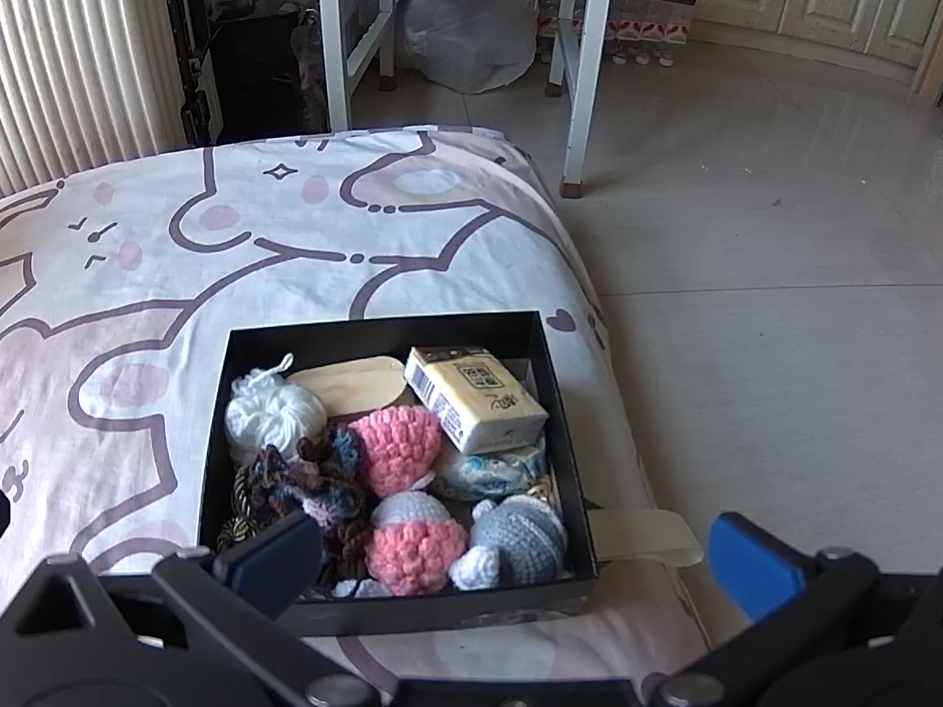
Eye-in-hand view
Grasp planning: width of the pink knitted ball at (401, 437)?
4.4 centimetres
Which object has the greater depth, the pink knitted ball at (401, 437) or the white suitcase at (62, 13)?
The white suitcase
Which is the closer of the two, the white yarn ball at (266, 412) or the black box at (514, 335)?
The white yarn ball
